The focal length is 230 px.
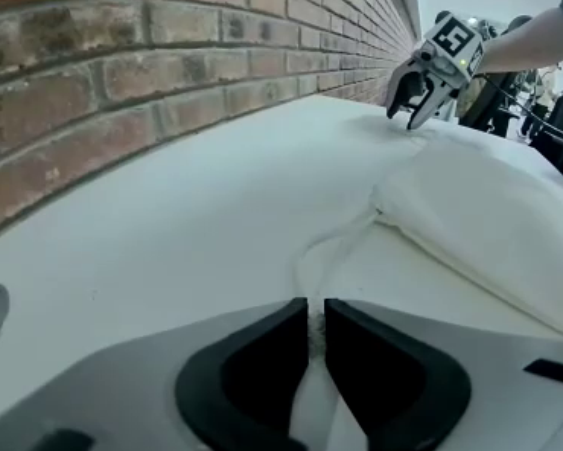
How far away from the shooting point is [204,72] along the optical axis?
10.94 inches

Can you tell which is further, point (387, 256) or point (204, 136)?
point (204, 136)

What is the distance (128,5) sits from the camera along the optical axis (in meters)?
0.154

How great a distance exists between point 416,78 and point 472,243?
0.326 m

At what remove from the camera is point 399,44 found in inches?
60.20

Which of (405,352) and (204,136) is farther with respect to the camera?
(204,136)

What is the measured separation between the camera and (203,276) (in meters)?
0.140

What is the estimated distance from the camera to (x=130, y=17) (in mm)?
164

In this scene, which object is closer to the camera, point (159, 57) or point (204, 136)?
point (159, 57)

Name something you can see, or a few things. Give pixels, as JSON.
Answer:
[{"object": "bag", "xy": [512, 235]}]

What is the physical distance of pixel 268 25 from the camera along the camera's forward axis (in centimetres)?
32.7

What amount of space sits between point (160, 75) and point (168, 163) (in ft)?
0.362

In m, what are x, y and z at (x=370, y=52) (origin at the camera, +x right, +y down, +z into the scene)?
(0.429, -0.855, 0.885)

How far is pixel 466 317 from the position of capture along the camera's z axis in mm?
107

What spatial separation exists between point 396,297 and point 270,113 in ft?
1.276

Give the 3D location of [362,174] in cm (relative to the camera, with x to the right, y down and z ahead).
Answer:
(8.7, -5.4, 23.1)

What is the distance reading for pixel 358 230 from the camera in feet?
0.549

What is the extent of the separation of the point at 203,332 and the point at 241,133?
0.912ft
